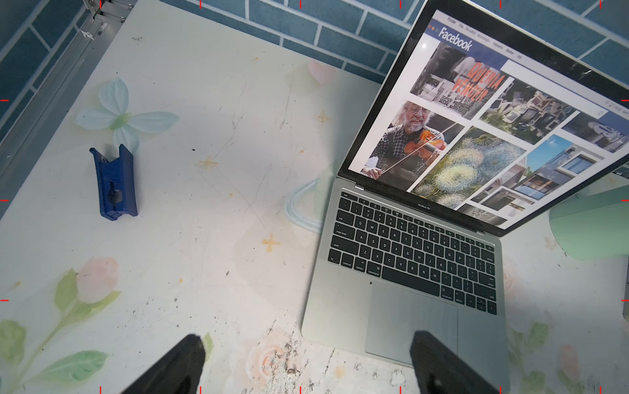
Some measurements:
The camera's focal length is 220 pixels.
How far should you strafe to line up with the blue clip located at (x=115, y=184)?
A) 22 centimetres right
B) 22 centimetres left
B
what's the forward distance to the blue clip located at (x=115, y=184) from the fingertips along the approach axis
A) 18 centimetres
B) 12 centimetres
A
